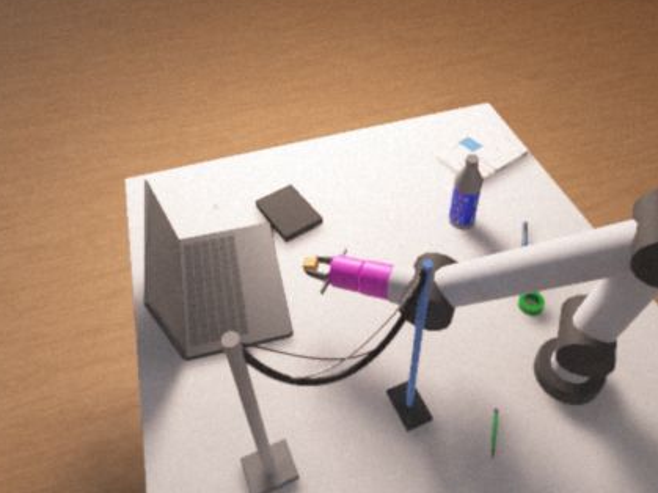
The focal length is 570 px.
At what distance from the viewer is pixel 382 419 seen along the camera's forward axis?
1.02 metres

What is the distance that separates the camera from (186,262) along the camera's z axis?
1254mm

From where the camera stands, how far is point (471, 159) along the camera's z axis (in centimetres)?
117.1

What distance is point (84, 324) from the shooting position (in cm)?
199.2

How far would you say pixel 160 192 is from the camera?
1420 millimetres

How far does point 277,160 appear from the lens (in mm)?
1480

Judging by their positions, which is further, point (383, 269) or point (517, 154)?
point (517, 154)

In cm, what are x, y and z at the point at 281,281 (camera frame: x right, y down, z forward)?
(-9.8, 7.2, 121.0)

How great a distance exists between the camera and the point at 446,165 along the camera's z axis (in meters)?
1.43

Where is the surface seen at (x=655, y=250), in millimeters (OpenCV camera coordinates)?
(415, 5, 707)

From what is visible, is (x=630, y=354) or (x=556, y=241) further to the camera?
(x=630, y=354)

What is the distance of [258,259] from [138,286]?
253 millimetres

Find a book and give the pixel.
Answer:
[489, 148]

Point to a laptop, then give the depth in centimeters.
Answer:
(211, 284), 121.2 centimeters

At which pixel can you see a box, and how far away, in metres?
(289, 212), 1.325 metres

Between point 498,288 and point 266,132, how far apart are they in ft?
6.33

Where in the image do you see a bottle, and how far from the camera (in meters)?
(465, 193), 1.212 meters

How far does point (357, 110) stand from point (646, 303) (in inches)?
81.48

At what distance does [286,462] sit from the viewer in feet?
3.17

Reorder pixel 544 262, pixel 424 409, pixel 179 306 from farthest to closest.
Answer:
pixel 179 306, pixel 424 409, pixel 544 262

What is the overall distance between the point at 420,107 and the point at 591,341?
199.9cm
